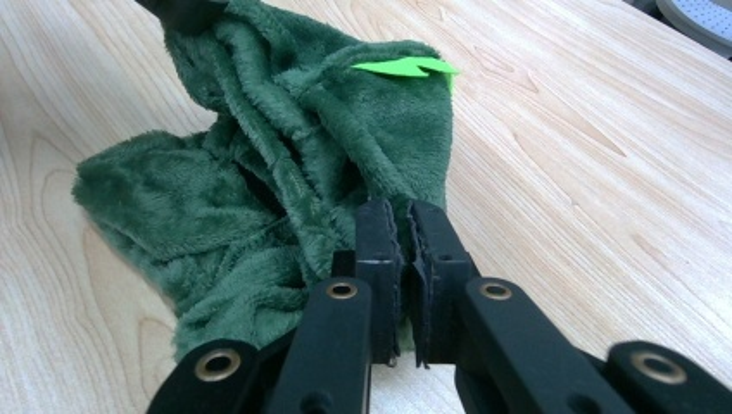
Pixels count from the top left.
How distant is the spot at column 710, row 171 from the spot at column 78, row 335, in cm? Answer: roughly 36.5 cm
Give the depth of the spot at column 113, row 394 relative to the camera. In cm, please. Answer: roughly 14.2 cm
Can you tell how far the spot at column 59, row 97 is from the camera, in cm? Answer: roughly 21.7 cm
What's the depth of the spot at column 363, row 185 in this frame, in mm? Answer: roughly 108 mm
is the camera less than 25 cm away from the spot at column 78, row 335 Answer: yes
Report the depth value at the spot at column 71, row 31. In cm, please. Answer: roughly 25.0 cm
